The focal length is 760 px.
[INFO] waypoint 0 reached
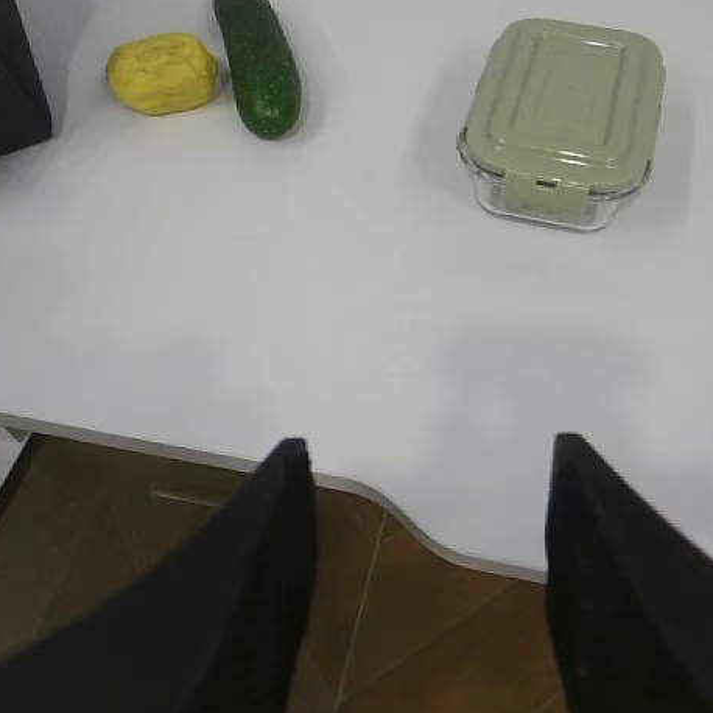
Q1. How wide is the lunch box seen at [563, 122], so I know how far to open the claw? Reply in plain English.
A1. My estimate is 104 millimetres.

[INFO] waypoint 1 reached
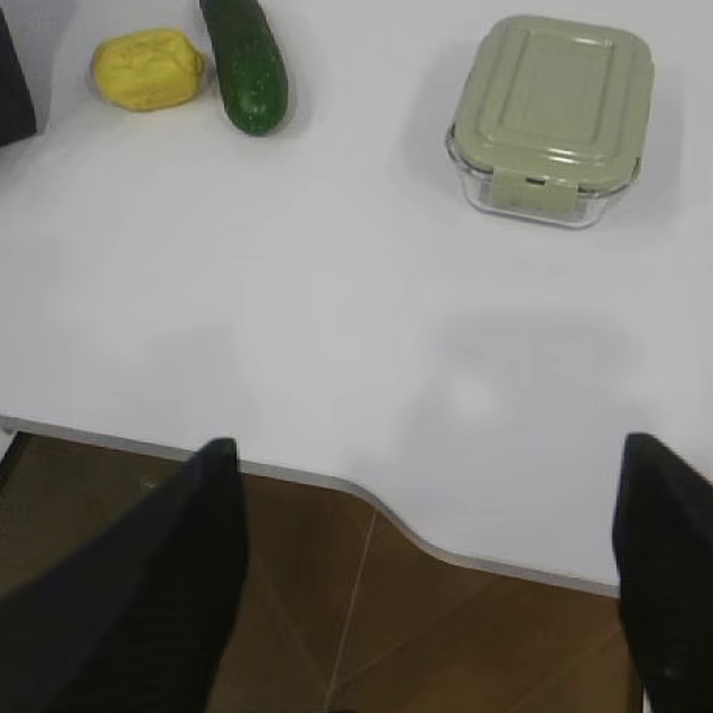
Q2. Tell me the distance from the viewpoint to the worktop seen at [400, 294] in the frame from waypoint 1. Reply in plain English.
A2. 423 millimetres or so.

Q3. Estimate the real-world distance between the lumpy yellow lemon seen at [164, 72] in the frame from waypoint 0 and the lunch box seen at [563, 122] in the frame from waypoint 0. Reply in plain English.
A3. My estimate is 253 millimetres.

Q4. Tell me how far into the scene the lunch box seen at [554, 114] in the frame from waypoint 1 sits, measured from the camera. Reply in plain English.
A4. 422 millimetres, roughly.

